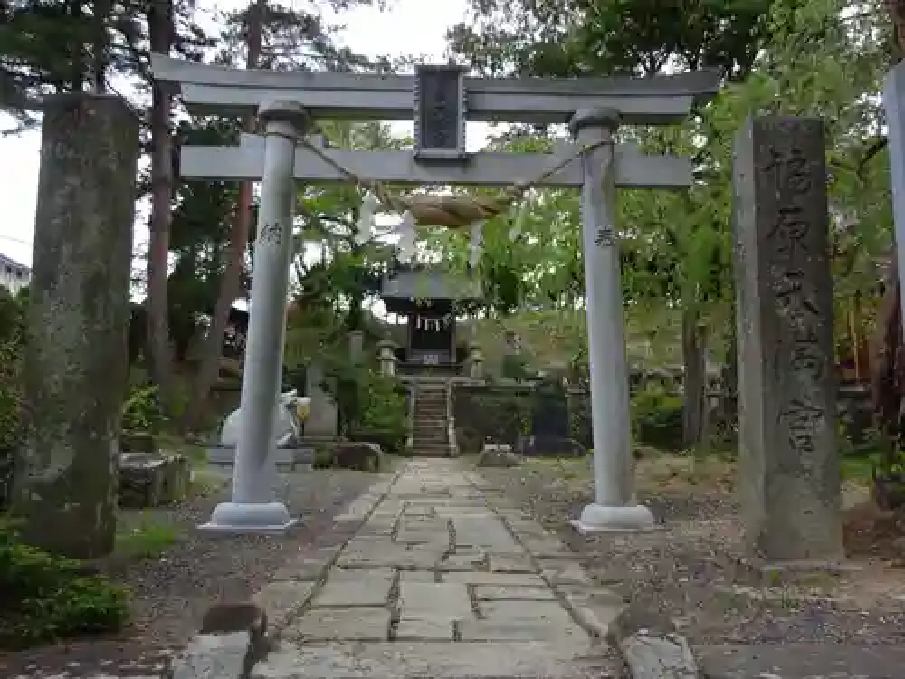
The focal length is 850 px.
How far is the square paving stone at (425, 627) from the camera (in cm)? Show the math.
Edges: (396, 628), (455, 629)
Real size ≈ 29.1 cm
Size in the image = √((455 − 396)² + (629 − 628)²) = 59 px
Distance from the camera = focal length × real size / size in the image = 850 × 29.1 / 59 = 419.2 cm
